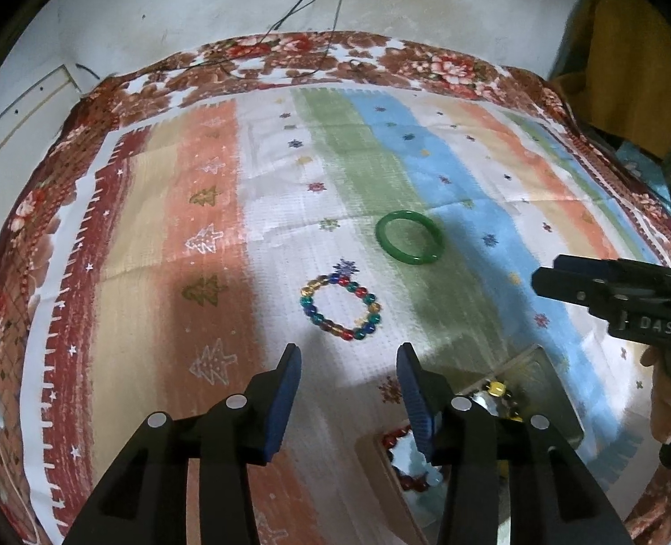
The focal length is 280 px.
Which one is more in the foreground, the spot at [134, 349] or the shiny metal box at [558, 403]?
the shiny metal box at [558, 403]
